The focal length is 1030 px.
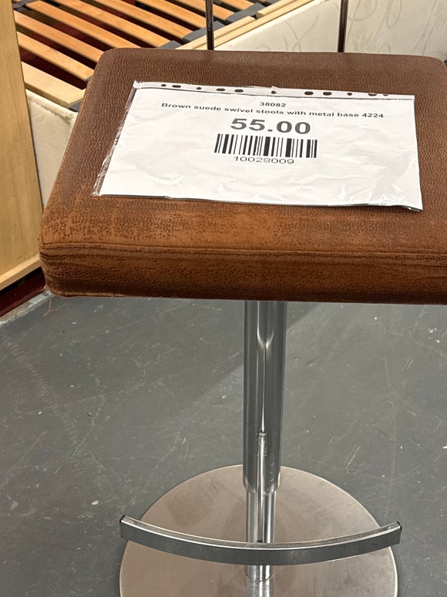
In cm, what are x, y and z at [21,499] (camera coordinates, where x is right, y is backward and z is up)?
(-34, -177, -34)

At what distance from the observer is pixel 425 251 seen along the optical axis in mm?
1025

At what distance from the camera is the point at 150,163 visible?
1140mm

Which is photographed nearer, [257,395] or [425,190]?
[425,190]

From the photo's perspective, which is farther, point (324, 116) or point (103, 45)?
point (103, 45)

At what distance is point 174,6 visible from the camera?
249 centimetres

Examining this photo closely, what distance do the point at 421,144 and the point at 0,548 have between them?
0.97 metres

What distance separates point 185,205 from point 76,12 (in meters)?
1.54

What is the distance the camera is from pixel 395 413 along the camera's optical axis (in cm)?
193

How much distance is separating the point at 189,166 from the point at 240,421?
0.87 meters

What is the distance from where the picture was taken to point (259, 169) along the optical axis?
113 centimetres

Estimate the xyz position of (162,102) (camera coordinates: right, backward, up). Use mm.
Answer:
(-75, -1256, 241)

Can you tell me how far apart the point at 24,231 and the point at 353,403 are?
0.76m

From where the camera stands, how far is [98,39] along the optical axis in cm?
234

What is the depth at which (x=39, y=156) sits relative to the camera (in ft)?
6.84

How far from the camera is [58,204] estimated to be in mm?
1091

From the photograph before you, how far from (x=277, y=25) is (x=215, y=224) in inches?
54.3

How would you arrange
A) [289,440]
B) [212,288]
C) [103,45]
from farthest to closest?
[103,45], [289,440], [212,288]

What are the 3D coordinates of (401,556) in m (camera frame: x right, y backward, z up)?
(0.29, -1.68, -0.42)

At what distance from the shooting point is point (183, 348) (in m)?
2.08

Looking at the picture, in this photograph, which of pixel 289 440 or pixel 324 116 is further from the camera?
pixel 289 440

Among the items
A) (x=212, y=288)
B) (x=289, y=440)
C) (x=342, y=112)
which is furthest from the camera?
(x=289, y=440)

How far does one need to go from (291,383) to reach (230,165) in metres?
0.93
